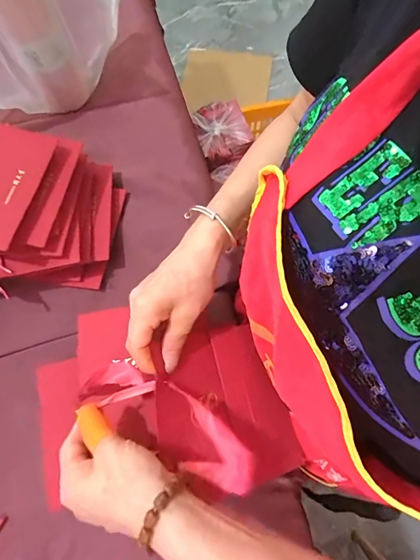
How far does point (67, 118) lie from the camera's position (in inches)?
21.47

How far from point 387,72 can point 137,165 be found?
439 mm

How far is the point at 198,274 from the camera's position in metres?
0.316

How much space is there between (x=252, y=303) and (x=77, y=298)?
24.3 cm

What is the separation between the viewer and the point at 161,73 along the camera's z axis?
0.558 meters

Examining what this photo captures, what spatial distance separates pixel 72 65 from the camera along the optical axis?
49.1 cm

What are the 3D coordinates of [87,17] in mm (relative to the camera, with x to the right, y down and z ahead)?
(-158, -343, 456)

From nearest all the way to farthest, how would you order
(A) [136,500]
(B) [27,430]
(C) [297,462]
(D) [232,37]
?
(A) [136,500] → (C) [297,462] → (B) [27,430] → (D) [232,37]

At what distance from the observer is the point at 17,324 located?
0.461 meters

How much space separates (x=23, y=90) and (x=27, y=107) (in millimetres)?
32

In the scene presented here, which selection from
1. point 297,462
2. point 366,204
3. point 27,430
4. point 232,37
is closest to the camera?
point 366,204

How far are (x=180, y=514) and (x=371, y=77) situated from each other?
26.7cm

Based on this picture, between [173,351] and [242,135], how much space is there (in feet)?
2.691

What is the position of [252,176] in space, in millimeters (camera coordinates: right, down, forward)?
(41, -101, 348)

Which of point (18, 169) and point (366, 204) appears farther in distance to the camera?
point (18, 169)

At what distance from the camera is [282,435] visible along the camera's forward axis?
358 mm

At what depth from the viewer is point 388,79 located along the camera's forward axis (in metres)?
0.158

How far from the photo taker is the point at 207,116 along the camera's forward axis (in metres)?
0.998

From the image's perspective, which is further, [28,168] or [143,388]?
[28,168]

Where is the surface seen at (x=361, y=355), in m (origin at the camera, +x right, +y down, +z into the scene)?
(0.072, 0.034, 0.177)

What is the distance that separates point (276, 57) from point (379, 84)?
6.023 feet

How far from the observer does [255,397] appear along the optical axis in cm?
36.2
